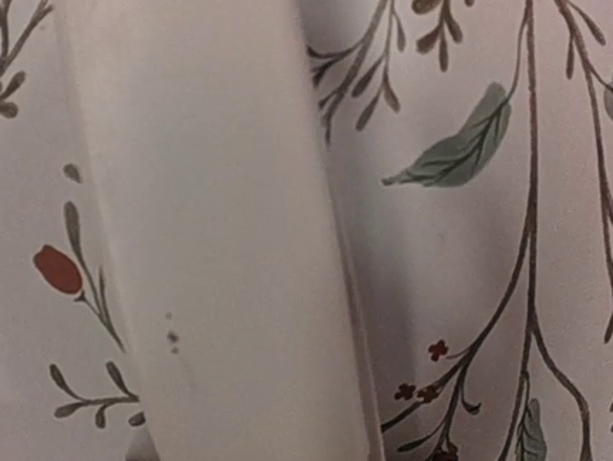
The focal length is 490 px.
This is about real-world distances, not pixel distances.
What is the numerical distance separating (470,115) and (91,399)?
89 millimetres

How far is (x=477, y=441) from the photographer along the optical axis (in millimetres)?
94

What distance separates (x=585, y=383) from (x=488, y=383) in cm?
2.6

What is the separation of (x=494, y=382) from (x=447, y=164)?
4.5 centimetres

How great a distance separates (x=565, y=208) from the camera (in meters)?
0.084

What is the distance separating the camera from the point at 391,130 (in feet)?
0.260

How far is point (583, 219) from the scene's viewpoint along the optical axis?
0.279 ft

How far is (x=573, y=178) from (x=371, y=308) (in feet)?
0.151

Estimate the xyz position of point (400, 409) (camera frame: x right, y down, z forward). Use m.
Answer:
(0.019, 0.035, 0.091)

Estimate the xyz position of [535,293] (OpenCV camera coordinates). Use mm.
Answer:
(45, 12, 87)

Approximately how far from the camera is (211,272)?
0.178ft

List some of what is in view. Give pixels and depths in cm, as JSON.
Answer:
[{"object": "long white bar", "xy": [205, 229], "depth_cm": 5.4}]

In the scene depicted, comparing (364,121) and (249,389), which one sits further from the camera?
(364,121)

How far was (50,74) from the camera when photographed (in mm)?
73

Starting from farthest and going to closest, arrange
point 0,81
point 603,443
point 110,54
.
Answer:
point 603,443, point 0,81, point 110,54

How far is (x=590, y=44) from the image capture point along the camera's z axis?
78mm

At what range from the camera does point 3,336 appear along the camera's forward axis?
83 millimetres

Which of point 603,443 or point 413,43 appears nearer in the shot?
point 413,43
